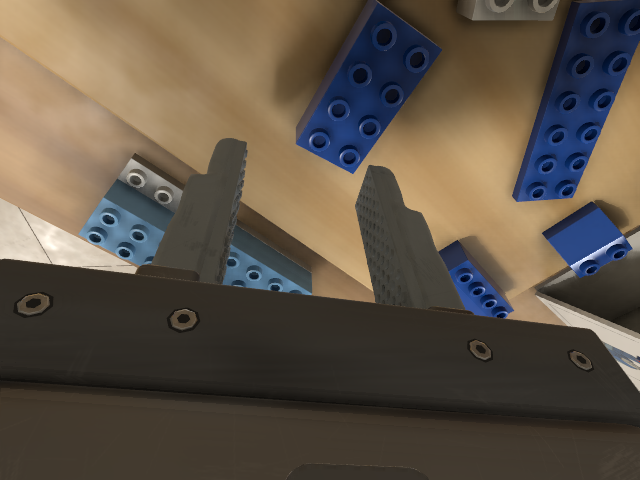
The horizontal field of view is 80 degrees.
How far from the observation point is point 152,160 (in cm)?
20.8

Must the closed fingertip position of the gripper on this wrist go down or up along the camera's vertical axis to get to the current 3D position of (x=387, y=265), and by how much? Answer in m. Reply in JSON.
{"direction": "down", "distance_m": 0.033}

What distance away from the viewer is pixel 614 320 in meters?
0.309

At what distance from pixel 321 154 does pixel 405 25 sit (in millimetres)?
61

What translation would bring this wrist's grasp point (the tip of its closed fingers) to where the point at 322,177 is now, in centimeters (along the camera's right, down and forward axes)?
(0.7, -0.8, 5.5)

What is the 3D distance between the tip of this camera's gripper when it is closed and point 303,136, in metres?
0.029

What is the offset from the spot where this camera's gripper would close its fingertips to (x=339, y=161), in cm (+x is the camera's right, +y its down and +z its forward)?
(1.5, -1.1, 2.9)

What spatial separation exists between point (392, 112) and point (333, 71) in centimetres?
3.1

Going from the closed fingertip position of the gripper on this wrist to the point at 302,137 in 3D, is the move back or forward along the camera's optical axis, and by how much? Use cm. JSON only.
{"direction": "forward", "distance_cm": 2.0}

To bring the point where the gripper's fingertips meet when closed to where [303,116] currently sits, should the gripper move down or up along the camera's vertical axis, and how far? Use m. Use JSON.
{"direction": "up", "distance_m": 0.033}

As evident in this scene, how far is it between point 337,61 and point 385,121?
1.27 inches

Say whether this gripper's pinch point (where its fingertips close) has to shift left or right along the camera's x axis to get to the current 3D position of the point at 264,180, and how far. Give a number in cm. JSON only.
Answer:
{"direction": "left", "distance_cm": 2.4}

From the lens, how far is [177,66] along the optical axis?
0.551 feet

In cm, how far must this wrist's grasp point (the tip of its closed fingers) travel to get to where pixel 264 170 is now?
5.7

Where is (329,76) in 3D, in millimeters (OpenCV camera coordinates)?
(4, -70, 164)

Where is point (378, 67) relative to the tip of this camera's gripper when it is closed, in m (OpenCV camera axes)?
(0.030, -0.044, 0.003)

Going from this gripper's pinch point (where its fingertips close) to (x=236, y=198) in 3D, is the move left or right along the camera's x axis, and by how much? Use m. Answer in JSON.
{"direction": "left", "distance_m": 0.020}

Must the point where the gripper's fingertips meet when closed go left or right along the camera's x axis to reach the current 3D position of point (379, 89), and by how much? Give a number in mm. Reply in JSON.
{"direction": "right", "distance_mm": 31}

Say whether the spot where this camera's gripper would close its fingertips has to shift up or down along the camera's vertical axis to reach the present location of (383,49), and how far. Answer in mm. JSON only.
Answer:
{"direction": "up", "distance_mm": 47}

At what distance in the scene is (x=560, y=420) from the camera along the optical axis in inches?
2.43
